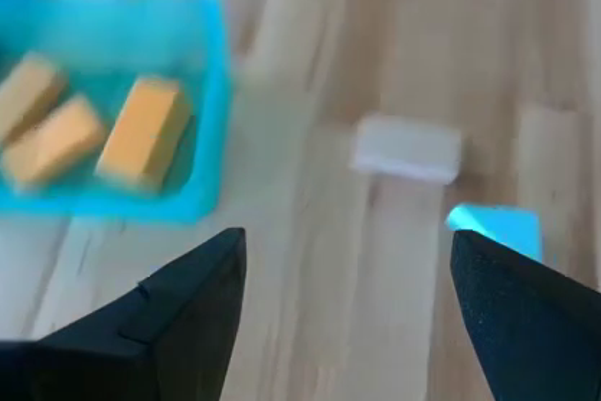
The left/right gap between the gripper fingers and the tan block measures 4.3 inches to the left.
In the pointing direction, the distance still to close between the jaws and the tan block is 6.5 inches.
